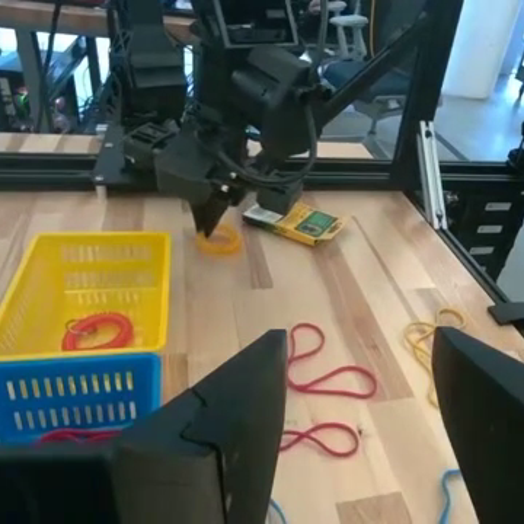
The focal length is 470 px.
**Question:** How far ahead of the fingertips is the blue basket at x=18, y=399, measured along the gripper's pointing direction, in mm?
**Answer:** 155

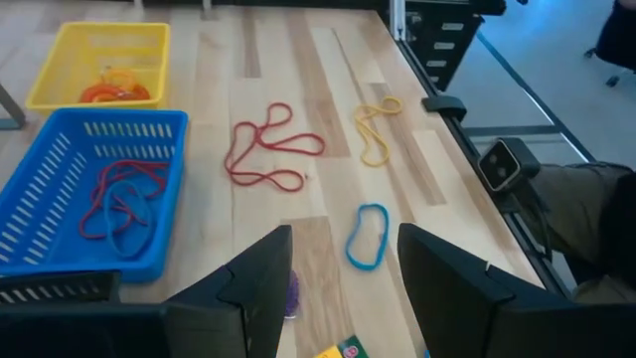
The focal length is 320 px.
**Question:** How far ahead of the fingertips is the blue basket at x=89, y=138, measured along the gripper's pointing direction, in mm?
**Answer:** 199

